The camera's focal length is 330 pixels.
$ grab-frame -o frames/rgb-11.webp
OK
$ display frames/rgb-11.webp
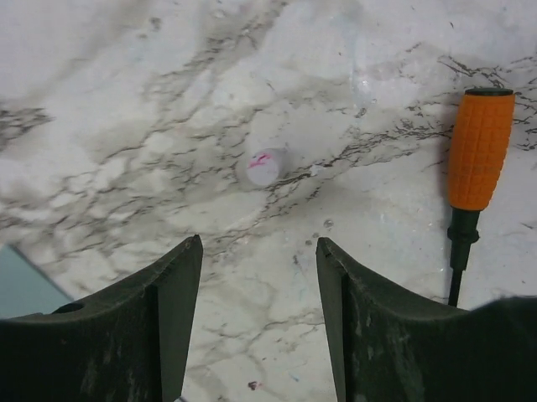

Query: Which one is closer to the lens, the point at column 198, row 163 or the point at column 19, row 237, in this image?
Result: The point at column 198, row 163.
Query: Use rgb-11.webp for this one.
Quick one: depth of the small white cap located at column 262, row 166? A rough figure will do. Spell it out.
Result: One hundred ninety-five millimetres.
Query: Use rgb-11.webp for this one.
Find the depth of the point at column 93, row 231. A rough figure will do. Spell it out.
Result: Two hundred fifty-three millimetres.
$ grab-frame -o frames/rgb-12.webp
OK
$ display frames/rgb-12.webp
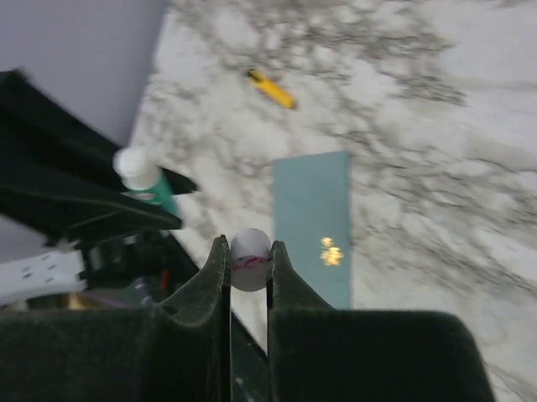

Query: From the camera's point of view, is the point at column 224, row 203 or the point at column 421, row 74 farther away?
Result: The point at column 224, row 203.
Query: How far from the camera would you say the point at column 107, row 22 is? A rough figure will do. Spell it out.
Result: Six hundred one millimetres.
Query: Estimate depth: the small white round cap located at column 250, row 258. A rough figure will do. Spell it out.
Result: One hundred thirty-four millimetres.
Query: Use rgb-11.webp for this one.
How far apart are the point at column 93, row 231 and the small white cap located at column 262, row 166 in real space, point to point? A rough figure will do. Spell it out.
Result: One hundred fifty-one millimetres.
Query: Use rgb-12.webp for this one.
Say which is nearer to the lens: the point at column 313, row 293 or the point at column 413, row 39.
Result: The point at column 313, row 293.
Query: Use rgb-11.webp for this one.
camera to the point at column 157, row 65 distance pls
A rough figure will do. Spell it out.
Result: Two hundred nine millimetres.
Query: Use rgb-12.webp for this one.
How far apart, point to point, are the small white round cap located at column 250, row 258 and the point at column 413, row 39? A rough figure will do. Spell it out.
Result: Two hundred ninety-four millimetres.
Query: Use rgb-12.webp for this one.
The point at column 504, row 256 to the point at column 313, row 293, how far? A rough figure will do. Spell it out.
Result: Two hundred sixty millimetres.
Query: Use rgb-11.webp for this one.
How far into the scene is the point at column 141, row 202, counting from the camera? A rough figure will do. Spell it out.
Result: Two hundred thirty-nine millimetres.
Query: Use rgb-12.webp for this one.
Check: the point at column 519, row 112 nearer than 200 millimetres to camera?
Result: No.
